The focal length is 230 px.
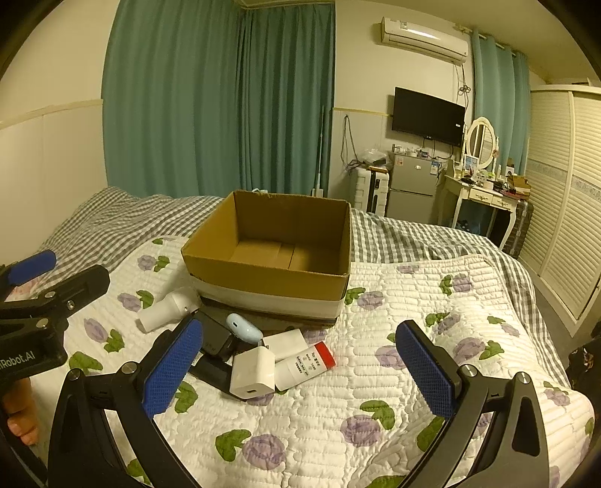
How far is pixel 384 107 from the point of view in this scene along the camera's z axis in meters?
1.74

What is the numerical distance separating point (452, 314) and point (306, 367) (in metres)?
0.25

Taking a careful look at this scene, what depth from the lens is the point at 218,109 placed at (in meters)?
1.59

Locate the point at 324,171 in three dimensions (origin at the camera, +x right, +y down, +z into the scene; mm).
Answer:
(236, -790, 2177)

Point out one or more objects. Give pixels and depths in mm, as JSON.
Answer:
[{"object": "red cap", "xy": [325, 354], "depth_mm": 251}]

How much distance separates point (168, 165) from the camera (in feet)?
4.03

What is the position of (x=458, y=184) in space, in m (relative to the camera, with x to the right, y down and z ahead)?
(1.331, -0.569, 1.556)

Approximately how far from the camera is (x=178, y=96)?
1109mm

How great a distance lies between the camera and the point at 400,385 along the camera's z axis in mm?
233

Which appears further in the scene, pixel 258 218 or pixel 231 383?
pixel 258 218

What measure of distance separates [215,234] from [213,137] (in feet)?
5.51

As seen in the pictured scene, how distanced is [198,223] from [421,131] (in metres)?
2.09

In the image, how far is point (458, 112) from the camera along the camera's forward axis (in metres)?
1.51

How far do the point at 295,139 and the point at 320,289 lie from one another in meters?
2.13

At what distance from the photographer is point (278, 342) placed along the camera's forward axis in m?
0.28

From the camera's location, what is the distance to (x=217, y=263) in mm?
272

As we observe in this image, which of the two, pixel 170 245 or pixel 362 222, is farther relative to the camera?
pixel 362 222

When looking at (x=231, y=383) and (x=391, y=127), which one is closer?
(x=231, y=383)
